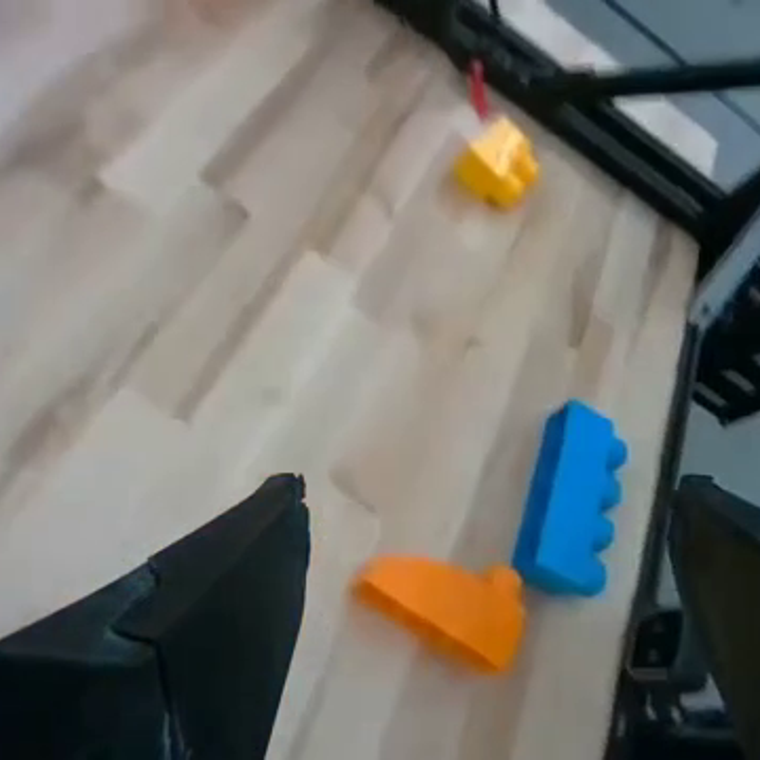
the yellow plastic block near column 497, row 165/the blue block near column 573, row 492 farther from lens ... the yellow plastic block
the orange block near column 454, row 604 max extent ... 9 cm
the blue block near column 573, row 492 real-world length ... 13 cm
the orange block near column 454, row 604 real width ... 5 cm
